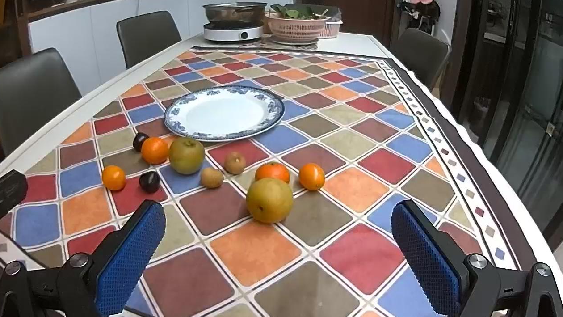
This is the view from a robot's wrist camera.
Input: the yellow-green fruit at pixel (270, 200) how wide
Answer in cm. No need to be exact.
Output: 5cm or so.
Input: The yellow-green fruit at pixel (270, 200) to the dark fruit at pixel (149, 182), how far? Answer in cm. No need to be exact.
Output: Somewhere around 16cm.
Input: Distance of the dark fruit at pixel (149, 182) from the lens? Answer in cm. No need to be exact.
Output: 30cm, roughly.
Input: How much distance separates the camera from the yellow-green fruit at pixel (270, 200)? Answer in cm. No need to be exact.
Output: 26cm from the camera.
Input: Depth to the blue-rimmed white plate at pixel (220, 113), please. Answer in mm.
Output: The depth is 498mm.
